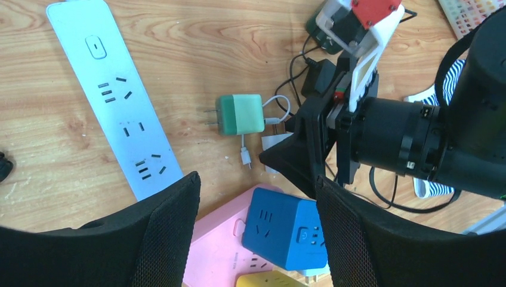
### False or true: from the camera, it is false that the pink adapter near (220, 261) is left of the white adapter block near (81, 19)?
true

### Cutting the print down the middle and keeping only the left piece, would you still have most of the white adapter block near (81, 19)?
yes

